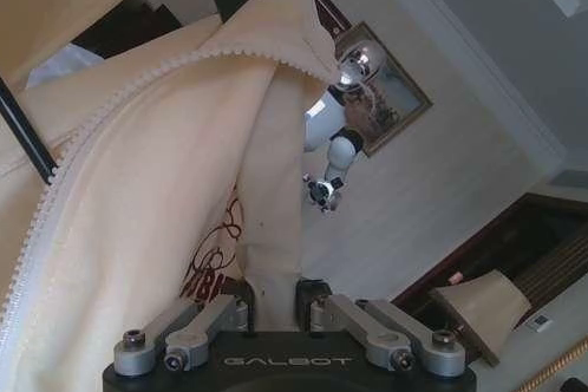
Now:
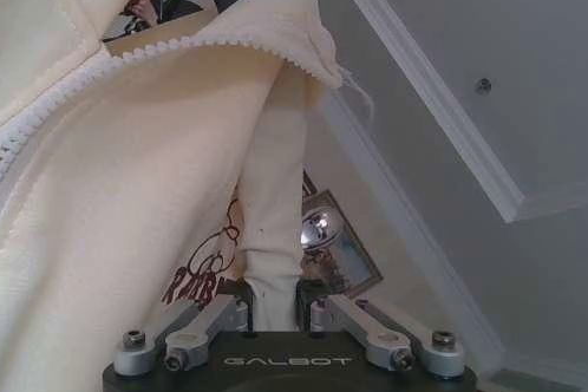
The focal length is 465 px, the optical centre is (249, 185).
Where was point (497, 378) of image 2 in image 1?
[557, 180]
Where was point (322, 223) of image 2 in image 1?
[363, 59]
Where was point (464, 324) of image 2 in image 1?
[521, 134]
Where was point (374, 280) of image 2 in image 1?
[424, 107]
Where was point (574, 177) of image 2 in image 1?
out of view
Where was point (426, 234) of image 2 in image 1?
[475, 48]
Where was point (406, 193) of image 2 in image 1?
[449, 6]
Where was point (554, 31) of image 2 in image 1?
out of view
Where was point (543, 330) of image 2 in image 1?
out of view
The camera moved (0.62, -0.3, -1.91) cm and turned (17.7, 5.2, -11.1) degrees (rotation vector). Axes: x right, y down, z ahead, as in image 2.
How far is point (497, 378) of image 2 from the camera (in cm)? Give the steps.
In image 1: (557, 180)
Lens distortion: small
Without the rotation = (557, 180) rotated by (-17.7, -5.2, 11.1) degrees = (498, 381)
Disparity in y = 381 - 378 = 3 px, too small to triangulate
Depth by eye ≈ 323.9 cm
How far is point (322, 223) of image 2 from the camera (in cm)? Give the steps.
In image 1: (363, 59)
Lens distortion: small
Without the rotation = (363, 59) rotated by (-17.7, -5.2, 11.1) degrees = (324, 225)
Disparity in x = 324 - 322 = 2 px, too small to triangulate
Depth by eye ≈ 188.7 cm
